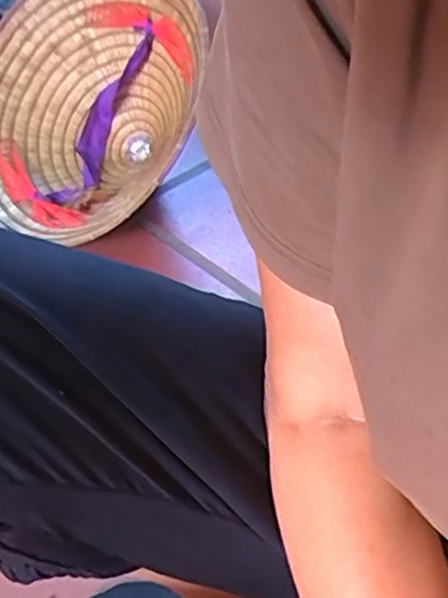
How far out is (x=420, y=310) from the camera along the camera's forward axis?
0.189 meters

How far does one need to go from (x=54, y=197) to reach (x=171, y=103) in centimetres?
20.8

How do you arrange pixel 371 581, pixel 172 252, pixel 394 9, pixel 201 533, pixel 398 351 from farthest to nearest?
pixel 172 252 > pixel 201 533 > pixel 371 581 > pixel 398 351 > pixel 394 9

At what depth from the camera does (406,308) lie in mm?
192

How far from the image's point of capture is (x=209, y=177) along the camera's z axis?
1.007 m

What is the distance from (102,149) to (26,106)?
0.125 m

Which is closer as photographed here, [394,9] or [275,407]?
[394,9]

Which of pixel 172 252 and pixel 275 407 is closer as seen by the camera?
pixel 275 407

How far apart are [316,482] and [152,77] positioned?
781 millimetres

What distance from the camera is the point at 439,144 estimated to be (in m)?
0.178

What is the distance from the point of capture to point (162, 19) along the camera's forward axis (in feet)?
2.932

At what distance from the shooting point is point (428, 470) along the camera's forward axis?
0.217 meters

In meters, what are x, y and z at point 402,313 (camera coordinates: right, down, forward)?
(0.052, 0.004, 0.194)

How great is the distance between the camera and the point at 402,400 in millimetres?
204

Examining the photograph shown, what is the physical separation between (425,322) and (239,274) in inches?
25.99

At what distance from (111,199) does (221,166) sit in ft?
2.067

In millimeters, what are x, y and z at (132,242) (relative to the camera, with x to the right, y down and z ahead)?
(-123, -76, 902)

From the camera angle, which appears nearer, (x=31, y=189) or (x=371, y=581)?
(x=371, y=581)

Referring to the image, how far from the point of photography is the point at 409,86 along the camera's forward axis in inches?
7.04

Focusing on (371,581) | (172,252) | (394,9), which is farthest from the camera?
(172,252)

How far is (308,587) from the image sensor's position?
0.290 meters

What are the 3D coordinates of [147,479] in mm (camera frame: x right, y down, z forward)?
(-33, 79, 288)

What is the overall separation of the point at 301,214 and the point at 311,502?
0.438 feet
